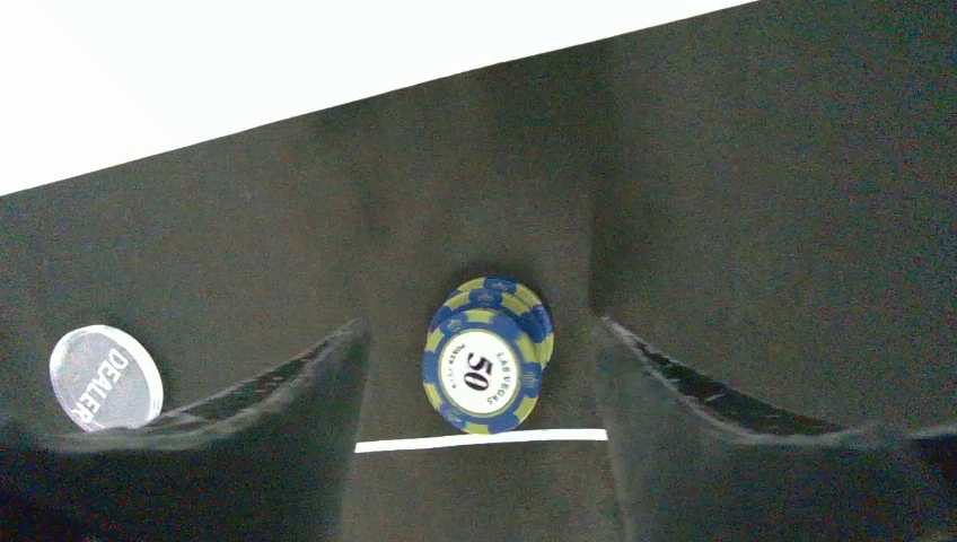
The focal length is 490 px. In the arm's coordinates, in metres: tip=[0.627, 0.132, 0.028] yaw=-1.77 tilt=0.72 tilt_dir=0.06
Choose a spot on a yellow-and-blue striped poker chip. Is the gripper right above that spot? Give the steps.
Yellow-and-blue striped poker chip: at (480, 361)
Spot straight below the gripper: (480, 329)
Offset right in the image ≈ -0.001 m
Offset up in the image ≈ -0.010 m
Image right, in the arm's axes = (cos(yaw), sin(yaw)) = (cos(-1.77), sin(-1.77)) = (-0.198, -0.980)
Image up, in the arm's axes = (-sin(yaw), cos(yaw)) = (0.980, -0.198)
Move = offset right * image right + offset up * image up = -0.001 * (-0.198, -0.980) + (-0.010) * (0.980, -0.198) = (-0.010, 0.003) m
Goal = tip + move = (0.627, 0.132) + (-0.010, 0.003) = (0.617, 0.135) m
Length of the move = sqrt((-0.010)^2 + 0.003^2) = 0.010 m
Lined up (within 0.02 m)? 0.010 < 0.02, so yes
